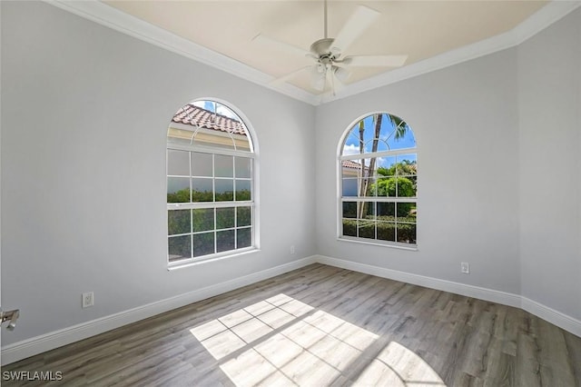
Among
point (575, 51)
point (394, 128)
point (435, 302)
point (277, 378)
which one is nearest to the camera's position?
point (277, 378)

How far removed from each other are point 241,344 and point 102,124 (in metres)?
2.26

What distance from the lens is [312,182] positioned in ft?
14.9

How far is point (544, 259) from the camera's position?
255 cm

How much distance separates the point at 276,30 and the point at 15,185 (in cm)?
257

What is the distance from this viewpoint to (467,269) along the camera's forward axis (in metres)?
3.11

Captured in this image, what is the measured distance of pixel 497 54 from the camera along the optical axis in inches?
113

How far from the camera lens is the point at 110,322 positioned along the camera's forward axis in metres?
2.39

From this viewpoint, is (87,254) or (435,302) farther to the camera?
(435,302)

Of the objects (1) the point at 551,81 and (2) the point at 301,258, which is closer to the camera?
(1) the point at 551,81

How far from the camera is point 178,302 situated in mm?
2855

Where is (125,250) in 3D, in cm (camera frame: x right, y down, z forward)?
(-155, 53, 250)

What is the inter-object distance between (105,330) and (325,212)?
3189 mm

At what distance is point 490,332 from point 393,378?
1187 mm

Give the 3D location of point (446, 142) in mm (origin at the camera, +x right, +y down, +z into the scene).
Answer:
(1896, -625, 3246)

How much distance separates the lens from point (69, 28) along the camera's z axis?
221 centimetres

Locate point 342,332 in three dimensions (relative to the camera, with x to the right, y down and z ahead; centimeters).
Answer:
(46, 122, 234)

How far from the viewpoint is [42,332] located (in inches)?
81.7

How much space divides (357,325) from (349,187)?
2.26 meters

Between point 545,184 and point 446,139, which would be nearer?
point 545,184

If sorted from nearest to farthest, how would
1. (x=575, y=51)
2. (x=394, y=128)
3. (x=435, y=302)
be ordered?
(x=575, y=51)
(x=435, y=302)
(x=394, y=128)

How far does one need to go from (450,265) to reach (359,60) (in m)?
2.60

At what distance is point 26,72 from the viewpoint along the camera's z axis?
2.03 metres
